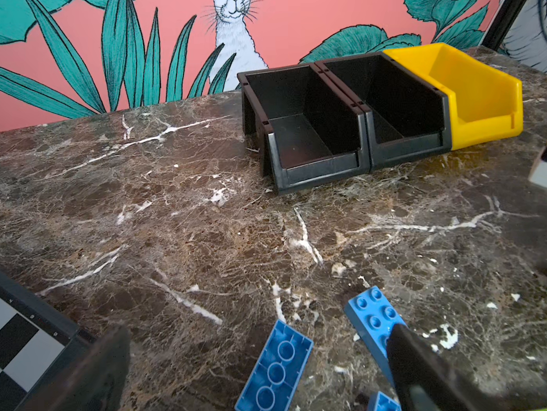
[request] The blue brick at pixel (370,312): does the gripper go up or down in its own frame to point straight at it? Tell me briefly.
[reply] Move the gripper down.
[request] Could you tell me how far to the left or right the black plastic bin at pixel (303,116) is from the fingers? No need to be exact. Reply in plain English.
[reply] For the black plastic bin at pixel (303,116): 9 cm to the right.
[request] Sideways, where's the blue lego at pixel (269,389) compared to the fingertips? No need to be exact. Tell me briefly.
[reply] Should be 1 cm to the right.
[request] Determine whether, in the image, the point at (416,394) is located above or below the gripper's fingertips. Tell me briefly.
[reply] The point at (416,394) appears below the gripper's fingertips in the image.
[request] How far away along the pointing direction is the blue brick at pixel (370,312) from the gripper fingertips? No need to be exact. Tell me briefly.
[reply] Estimated 9 cm.
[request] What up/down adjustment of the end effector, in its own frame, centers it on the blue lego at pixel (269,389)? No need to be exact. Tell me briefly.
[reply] The gripper should go 11 cm down.
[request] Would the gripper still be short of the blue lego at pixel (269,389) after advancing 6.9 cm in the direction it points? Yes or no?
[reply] no
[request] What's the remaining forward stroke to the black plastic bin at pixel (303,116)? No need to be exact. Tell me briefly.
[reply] That'd be 38 cm.
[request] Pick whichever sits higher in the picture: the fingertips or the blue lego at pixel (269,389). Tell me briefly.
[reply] In the picture, the fingertips appear higher than the blue lego at pixel (269,389).
